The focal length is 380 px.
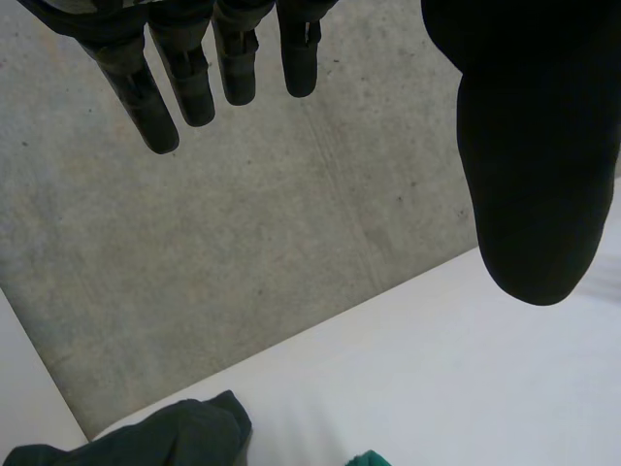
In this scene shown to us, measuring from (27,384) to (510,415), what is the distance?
0.629 metres

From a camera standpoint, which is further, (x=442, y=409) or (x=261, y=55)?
(x=261, y=55)

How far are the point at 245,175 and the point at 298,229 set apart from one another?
132 millimetres

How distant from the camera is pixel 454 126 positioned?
0.740 metres

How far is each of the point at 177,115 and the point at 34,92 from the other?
210mm

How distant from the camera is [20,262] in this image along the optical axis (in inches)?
23.53

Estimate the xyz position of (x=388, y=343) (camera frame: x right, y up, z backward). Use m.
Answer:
(0.108, -0.149, -0.532)

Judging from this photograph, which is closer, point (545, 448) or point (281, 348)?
point (545, 448)

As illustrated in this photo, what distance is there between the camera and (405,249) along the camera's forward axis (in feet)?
2.407

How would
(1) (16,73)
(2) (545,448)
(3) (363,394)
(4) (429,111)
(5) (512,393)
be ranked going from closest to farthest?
(2) (545,448), (5) (512,393), (3) (363,394), (1) (16,73), (4) (429,111)

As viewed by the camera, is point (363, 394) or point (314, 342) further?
point (314, 342)

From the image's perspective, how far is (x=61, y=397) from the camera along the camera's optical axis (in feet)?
2.005

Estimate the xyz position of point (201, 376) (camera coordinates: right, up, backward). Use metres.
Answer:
(-0.195, -0.248, -0.672)

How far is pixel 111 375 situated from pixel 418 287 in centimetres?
55.1

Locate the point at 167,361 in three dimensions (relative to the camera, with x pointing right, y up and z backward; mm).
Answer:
(-250, -218, -658)

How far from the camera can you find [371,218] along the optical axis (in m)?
0.714

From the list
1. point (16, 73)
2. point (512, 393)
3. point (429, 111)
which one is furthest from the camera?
point (429, 111)

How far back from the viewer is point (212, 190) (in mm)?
649

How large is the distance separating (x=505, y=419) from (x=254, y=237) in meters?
0.464

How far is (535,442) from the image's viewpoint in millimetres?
294

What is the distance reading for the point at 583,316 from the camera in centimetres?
41.6

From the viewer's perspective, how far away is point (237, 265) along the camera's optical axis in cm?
66.9

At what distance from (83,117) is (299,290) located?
0.454 meters
